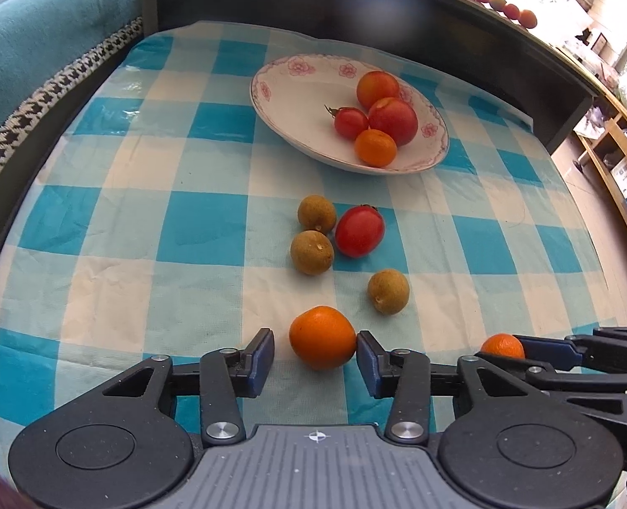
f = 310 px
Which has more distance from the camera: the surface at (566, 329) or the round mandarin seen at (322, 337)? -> surface at (566, 329)
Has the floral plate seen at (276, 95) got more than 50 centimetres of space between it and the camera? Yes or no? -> no
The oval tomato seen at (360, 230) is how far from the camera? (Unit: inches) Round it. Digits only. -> 8
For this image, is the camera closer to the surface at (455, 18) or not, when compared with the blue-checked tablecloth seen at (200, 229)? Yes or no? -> no
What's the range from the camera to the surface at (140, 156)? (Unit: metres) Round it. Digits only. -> 0.21
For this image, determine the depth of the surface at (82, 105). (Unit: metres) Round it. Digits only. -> 0.22
